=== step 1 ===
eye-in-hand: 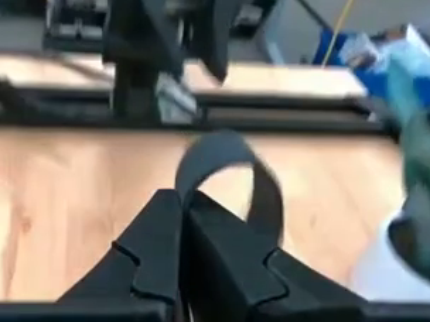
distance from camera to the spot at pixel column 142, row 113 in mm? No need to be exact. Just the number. 570
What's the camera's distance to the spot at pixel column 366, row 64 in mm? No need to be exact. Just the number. 2312
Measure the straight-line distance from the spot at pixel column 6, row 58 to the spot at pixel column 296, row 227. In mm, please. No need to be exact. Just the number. 470
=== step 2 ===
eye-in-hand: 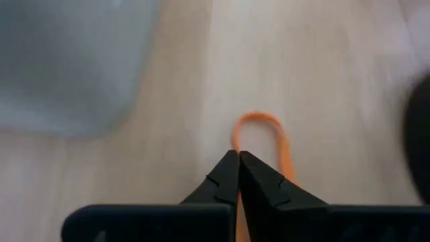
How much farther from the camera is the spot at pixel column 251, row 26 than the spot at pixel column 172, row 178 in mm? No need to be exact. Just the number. 33
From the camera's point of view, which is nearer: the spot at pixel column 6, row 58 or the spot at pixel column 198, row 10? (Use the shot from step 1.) spot at pixel column 198, row 10
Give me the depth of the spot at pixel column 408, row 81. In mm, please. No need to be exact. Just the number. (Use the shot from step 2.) 133
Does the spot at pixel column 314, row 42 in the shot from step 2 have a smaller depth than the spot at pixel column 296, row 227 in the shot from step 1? Yes.
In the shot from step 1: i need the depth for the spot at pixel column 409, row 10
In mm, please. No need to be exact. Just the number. 3409
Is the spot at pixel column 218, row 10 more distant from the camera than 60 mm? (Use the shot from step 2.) Yes.
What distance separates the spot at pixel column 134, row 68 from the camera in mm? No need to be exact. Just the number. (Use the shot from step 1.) 534
